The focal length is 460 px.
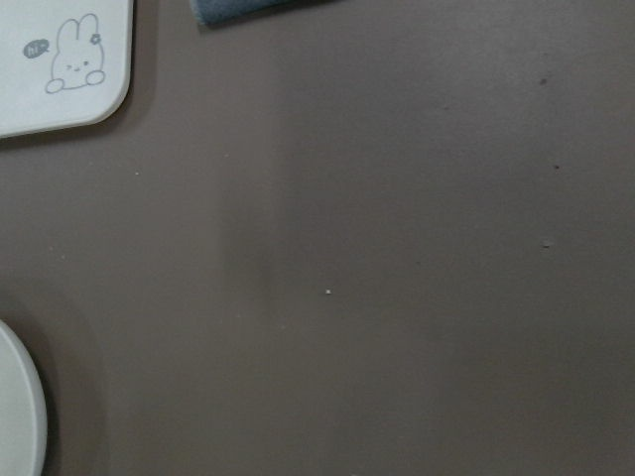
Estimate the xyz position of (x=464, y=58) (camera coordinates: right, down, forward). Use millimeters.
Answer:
(90, -110, 282)

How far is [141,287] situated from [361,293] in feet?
0.534

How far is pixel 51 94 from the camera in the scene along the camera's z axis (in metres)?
0.378

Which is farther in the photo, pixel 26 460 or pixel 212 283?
pixel 26 460

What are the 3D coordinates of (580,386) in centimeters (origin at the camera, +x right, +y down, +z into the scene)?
(13.9, 8.0, 24.4)

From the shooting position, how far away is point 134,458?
1.045 ft

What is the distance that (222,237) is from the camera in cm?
31.8

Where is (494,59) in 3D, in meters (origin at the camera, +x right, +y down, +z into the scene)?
(0.106, -0.107, 0.276)

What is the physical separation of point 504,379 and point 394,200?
0.394ft

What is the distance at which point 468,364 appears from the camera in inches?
10.30

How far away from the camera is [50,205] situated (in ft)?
1.207

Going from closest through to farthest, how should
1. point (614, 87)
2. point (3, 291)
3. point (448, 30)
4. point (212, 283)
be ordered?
point (614, 87), point (448, 30), point (212, 283), point (3, 291)

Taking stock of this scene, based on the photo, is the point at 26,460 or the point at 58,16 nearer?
the point at 26,460

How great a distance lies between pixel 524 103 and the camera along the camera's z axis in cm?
26.8

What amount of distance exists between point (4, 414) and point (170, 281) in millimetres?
175

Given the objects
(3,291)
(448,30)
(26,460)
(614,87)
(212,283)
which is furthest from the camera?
(3,291)

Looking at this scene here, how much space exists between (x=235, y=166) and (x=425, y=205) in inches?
5.26

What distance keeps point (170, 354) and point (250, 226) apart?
0.106 meters

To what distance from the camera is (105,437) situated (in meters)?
0.327

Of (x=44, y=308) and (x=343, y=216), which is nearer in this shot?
(x=343, y=216)

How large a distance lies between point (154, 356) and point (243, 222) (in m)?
0.115

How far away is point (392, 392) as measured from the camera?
0.272 m

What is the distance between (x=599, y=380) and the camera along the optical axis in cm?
24.1
